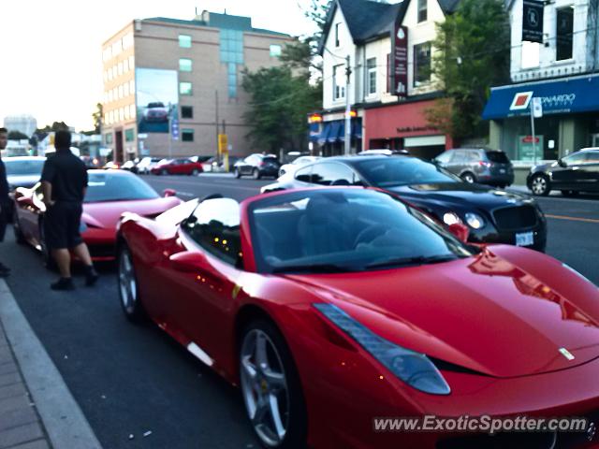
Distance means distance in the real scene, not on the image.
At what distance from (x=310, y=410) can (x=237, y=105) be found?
7584 cm

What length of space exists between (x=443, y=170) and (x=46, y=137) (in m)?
40.4

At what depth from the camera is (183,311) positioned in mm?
4195

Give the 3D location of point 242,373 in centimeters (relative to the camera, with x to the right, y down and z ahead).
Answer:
(-31, 82, 336)

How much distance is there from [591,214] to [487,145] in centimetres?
1639

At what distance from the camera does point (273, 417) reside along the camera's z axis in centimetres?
304

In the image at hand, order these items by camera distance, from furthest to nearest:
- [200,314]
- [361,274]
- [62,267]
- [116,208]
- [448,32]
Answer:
1. [448,32]
2. [116,208]
3. [62,267]
4. [200,314]
5. [361,274]

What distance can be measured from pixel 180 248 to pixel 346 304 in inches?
76.5

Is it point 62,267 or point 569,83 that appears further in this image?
point 569,83

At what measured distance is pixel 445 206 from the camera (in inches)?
279

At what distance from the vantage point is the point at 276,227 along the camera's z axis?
12.1ft

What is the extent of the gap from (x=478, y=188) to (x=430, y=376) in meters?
5.76

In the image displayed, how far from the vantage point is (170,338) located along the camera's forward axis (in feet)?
16.6

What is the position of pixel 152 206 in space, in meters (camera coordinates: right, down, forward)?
(-1.97, -0.24, 8.20)

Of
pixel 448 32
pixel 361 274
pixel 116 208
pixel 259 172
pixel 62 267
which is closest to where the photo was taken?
pixel 361 274

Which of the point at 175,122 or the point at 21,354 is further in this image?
the point at 175,122

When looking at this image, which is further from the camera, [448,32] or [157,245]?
[448,32]

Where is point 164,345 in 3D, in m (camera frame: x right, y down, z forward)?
(-1.08, 0.97, 4.91)

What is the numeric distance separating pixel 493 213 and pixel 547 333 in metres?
4.43

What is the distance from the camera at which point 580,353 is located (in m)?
2.59

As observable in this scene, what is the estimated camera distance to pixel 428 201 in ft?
23.9

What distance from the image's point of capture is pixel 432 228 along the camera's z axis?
3.98 m

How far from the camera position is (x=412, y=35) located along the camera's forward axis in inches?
1328
